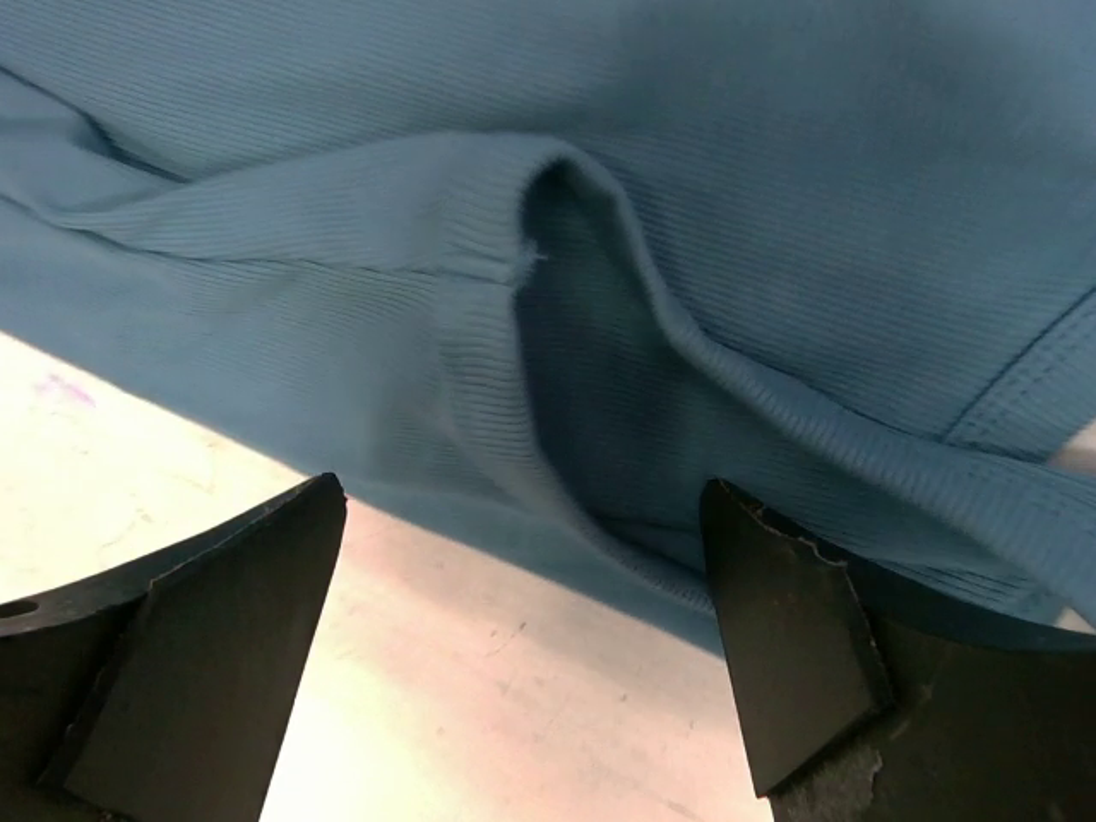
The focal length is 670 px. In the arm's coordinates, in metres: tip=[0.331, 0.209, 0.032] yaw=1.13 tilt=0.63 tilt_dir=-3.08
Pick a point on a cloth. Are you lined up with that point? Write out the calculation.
Cloth: pixel (569, 261)
Where the gripper would land if lowered vertically: (520, 495)
Error right in the image ≈ 0.006 m
Error up in the image ≈ 0.049 m
Image right, in the arm's axes = (cos(yaw), sin(yaw)) = (cos(1.13), sin(1.13)) = (0.427, 0.904)
Image up, in the arm's axes = (-sin(yaw), cos(yaw)) = (-0.904, 0.427)
Move = error right × image right + error up × image up = 0.006 × (0.427, 0.904) + 0.049 × (-0.904, 0.427) = (-0.042, 0.026) m
New position = tip + move = (0.331, 0.209) + (-0.042, 0.026) = (0.289, 0.235) m
Distance to move = √((-0.042)² + 0.026²) = 0.049 m
Lined up (within 0.02 m)? 0.049 ≥ 0.02, so no
